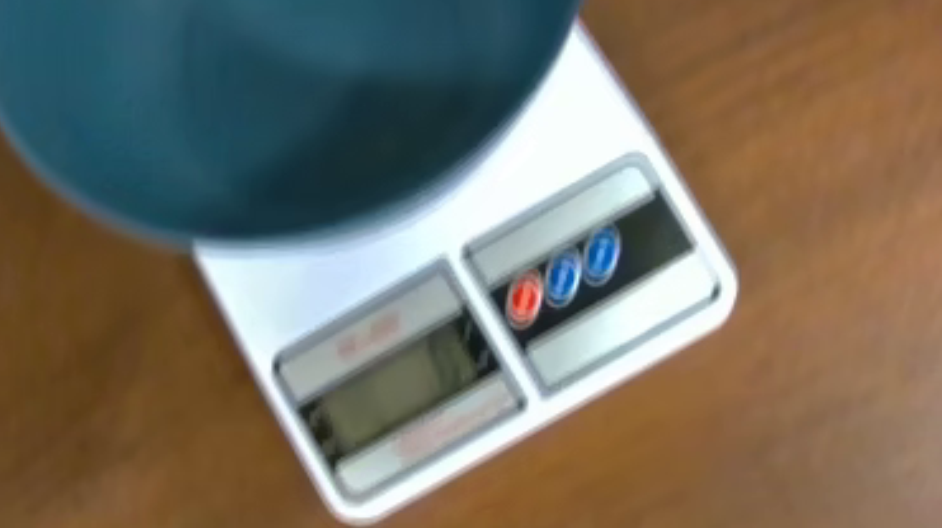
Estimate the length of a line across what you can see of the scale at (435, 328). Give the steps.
True span ~ 15.6 cm
Opposite edges: (264, 398), (671, 163)
Span in pixels = sqrt((671 - 264)**2 + (398 - 163)**2) = 470 px
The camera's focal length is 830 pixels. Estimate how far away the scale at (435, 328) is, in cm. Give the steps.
Depth = focal length * true span / span in pixels = 830 * 15.6 / 470 = 27.5 cm
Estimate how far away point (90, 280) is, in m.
0.313
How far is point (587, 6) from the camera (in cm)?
30.4
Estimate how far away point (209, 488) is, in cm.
29.6
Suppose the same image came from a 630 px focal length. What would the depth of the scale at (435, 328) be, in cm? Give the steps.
Depth = focal length * true span / span in pixels = 630 * 15.6 / 470 = 20.9 cm
